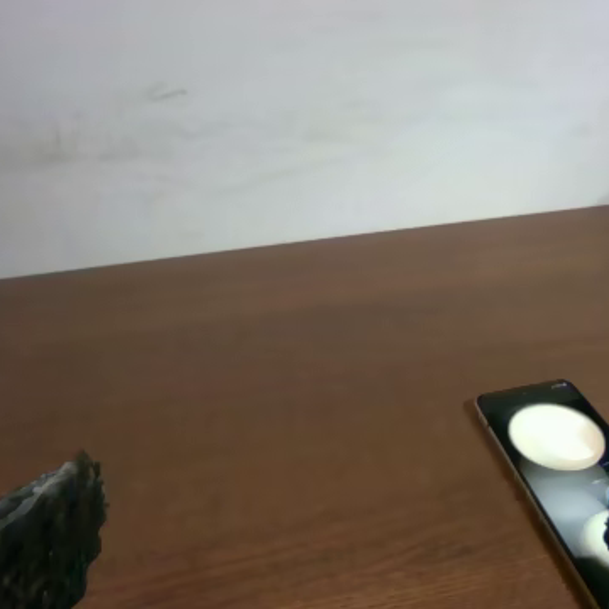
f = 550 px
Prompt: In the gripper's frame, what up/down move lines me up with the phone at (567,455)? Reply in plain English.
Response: Move 0.148 metres down.

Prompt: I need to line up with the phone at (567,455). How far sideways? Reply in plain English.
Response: Around 0.117 metres right.

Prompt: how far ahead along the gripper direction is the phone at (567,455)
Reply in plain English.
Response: Looks like 0.179 metres.

